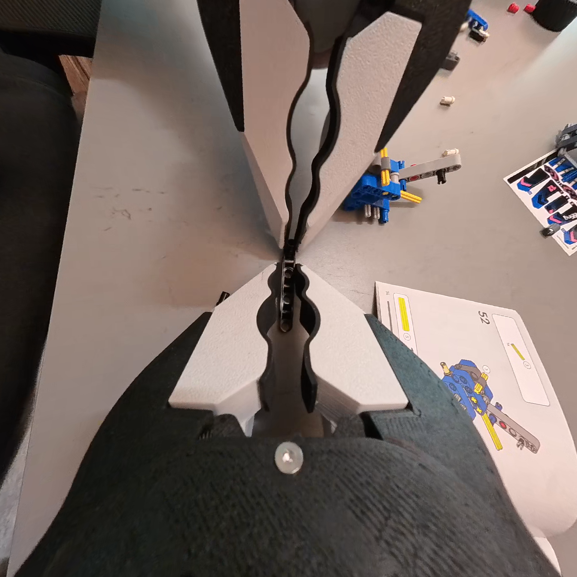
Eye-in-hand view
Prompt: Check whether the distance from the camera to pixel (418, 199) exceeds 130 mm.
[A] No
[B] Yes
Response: B

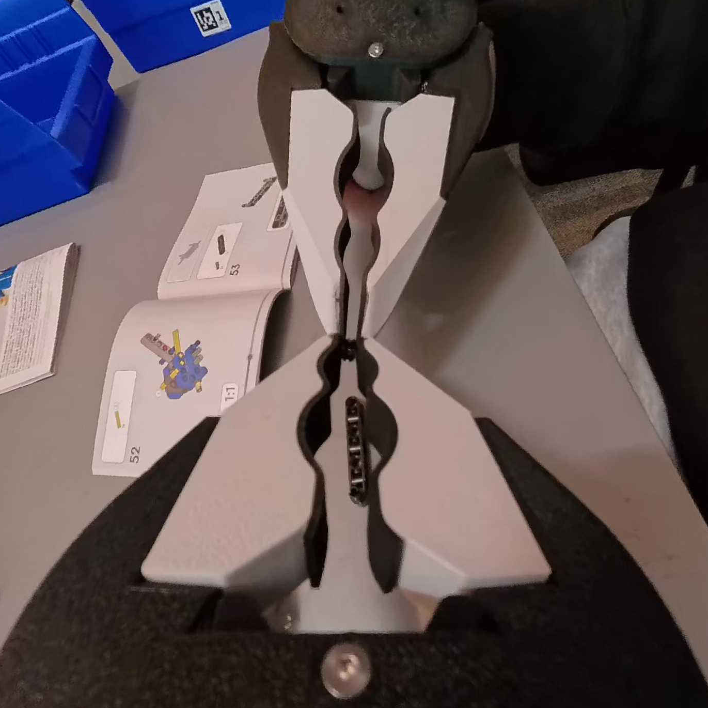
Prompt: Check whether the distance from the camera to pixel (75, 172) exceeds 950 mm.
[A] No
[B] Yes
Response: A

